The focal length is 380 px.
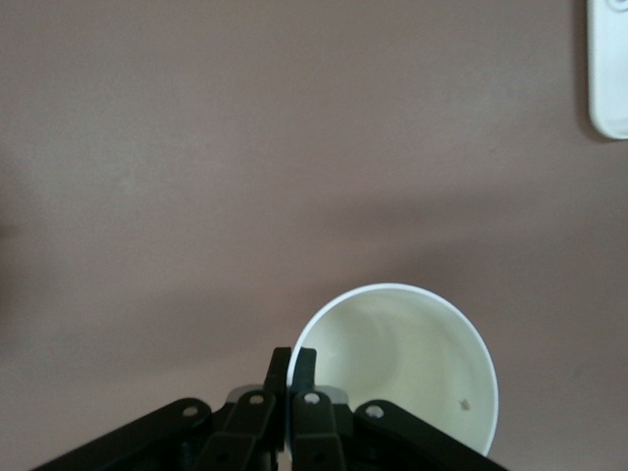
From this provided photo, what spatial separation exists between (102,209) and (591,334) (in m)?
0.502

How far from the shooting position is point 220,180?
34.3 centimetres

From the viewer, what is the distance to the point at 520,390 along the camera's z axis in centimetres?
40.1

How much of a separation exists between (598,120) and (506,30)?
123mm

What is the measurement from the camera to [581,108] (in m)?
0.364

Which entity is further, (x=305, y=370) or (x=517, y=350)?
(x=517, y=350)

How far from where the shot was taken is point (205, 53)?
32.7 centimetres

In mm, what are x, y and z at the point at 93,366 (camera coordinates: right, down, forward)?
(-211, 120, 356)

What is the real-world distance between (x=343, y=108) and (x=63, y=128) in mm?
245

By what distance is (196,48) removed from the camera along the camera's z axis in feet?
1.068

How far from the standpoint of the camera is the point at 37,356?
0.350 metres

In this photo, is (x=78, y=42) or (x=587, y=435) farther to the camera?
(x=587, y=435)

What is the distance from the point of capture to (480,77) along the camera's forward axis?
35.1 cm

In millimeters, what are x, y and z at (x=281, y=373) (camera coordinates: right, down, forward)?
(-13, 49, 138)

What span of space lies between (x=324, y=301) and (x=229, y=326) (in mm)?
94

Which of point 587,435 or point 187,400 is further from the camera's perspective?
point 587,435

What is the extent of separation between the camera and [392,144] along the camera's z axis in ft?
1.156
